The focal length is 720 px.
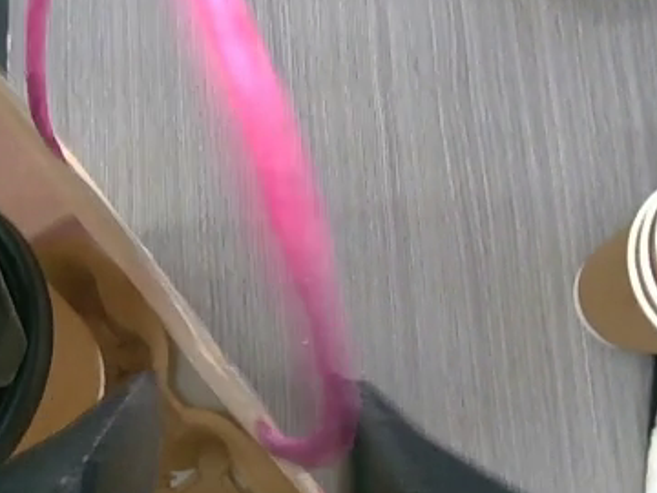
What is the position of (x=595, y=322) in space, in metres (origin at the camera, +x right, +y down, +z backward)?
(0.145, 0.042, -0.403)

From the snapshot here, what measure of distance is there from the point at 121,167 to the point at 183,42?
0.283 feet

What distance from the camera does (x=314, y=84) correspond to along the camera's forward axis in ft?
1.445

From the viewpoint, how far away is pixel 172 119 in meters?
0.428

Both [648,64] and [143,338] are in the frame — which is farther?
[648,64]

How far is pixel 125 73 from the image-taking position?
1.418 feet

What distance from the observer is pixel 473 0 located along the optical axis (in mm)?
462

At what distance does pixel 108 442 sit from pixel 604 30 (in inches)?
17.51

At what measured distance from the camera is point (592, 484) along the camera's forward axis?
1.311 ft

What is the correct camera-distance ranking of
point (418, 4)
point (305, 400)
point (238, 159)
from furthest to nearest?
point (418, 4) > point (238, 159) > point (305, 400)

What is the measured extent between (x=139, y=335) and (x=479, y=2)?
28.8cm

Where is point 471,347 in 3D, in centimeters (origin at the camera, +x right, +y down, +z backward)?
(8.1, 5.8, -41.2)

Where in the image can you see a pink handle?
(223,73)

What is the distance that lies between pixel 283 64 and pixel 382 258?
0.132m

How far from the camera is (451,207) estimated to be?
43.0 centimetres

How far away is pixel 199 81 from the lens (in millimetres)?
434

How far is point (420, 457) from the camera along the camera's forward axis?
100mm

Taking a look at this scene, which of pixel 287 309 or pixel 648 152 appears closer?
pixel 287 309
